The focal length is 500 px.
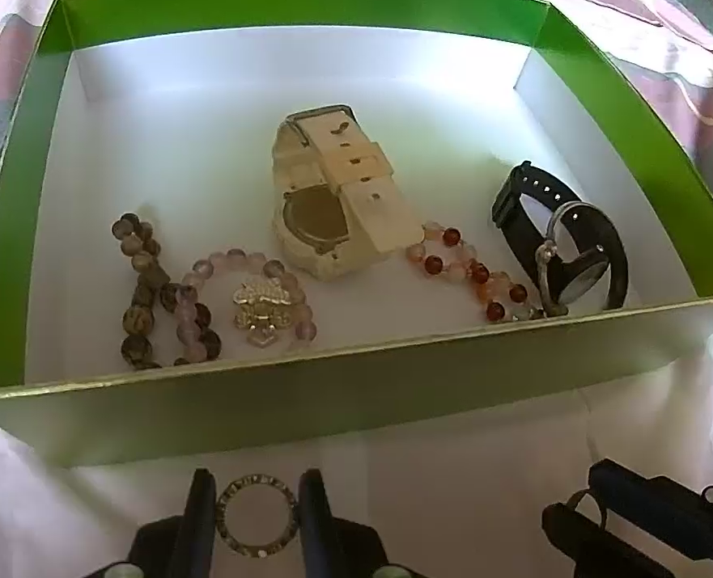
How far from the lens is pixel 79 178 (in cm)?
20.4

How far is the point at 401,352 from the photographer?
0.369 feet

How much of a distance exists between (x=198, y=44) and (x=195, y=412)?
0.20 meters

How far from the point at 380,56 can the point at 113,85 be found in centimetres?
15.0

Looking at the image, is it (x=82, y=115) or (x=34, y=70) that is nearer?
(x=34, y=70)

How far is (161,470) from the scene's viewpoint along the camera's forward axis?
14.8 centimetres

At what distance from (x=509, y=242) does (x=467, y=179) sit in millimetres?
46

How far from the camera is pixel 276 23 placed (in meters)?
0.23

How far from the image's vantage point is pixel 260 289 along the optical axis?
0.18 meters

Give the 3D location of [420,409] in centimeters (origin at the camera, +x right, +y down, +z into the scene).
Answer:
(2.2, 4.0, 16.4)

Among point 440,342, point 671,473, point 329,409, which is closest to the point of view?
point 440,342

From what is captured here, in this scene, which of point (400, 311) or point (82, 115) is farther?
point (82, 115)

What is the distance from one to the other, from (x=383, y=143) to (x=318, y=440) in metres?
0.16

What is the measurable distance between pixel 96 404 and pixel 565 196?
23.6cm

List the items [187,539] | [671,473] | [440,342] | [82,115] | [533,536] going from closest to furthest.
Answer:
[187,539], [440,342], [533,536], [671,473], [82,115]

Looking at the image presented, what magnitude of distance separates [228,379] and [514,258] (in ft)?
0.55

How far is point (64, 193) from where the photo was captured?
0.18 metres

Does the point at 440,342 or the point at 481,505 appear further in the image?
the point at 481,505

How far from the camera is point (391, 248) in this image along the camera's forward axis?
15.2 cm

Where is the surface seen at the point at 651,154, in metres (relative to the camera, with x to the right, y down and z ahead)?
(0.153, -0.072, 0.216)

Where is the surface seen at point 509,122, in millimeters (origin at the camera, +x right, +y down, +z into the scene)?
(99, -105, 291)

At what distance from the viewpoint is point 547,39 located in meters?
0.27

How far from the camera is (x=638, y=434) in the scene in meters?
0.19
